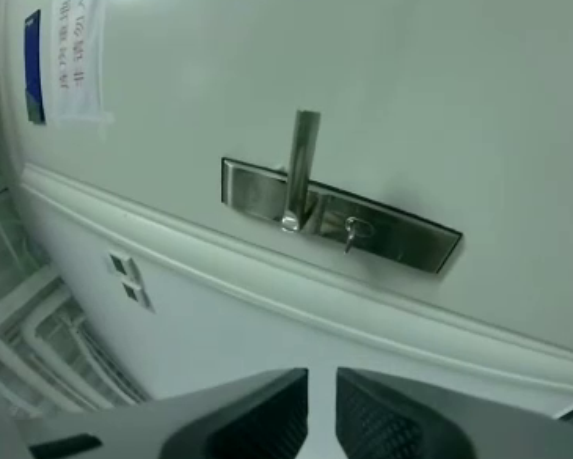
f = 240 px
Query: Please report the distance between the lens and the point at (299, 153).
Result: 21.7 cm
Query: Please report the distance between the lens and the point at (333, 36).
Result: 20.6 cm
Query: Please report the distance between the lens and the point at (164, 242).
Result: 43.8 cm
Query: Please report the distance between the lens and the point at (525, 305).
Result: 24.2 cm
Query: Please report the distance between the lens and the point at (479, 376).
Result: 33.1 cm
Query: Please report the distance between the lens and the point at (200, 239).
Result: 41.4 cm
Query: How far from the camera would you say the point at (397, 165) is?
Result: 24.2 cm
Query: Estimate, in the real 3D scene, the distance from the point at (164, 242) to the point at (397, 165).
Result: 41.8 cm
